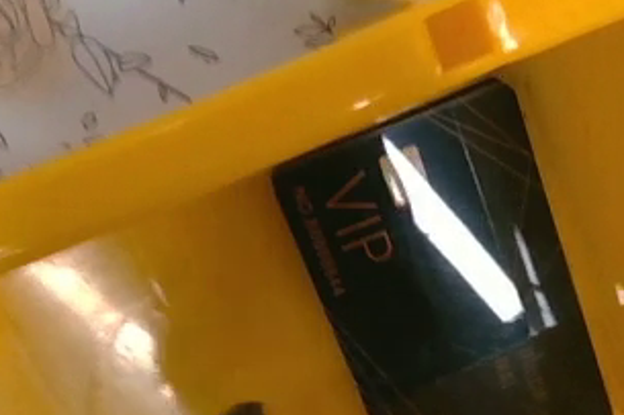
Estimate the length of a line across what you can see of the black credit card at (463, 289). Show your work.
Actual size ~ 5.4 cm
Opposite edges: (337, 341), (561, 250)
Apparent size = sqrt((561 - 337)**2 + (341 - 250)**2) = 242 px
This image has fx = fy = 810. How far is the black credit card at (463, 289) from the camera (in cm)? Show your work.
Depth = focal length * actual size / apparent size = 810 * 5.4 / 242 = 18.1 cm
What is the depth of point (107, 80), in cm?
16.2
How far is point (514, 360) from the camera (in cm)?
18.7
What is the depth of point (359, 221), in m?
0.171
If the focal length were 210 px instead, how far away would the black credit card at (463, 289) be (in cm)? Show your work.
Depth = focal length * actual size / apparent size = 210 * 5.4 / 242 = 4.7 cm
